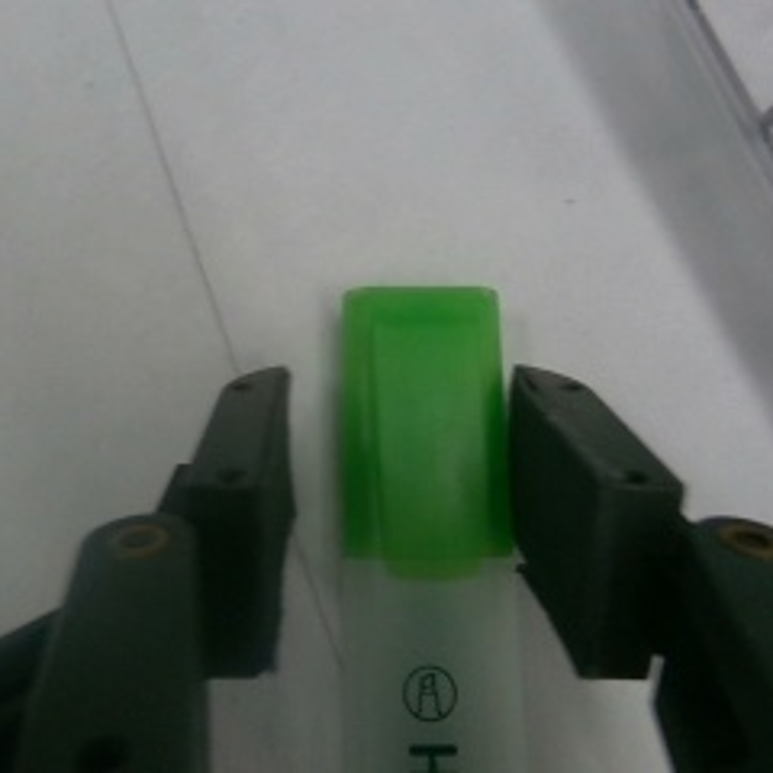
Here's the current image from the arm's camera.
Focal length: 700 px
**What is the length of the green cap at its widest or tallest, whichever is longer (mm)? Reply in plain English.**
A ruler laid along the green cap would read about 41 millimeters.

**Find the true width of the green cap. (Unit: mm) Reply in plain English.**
The green cap is roughly 23 millimeters across.

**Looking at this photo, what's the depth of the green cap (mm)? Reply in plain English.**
From the lens, the green cap is about 97 millimeters away.

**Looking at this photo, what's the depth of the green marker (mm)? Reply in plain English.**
Measured from the camera, the green marker is 93 millimeters away.

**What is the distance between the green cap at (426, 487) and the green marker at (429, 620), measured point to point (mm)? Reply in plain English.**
The distance separating the green cap at (426, 487) and the green marker at (429, 620) is roughly 17 millimeters.

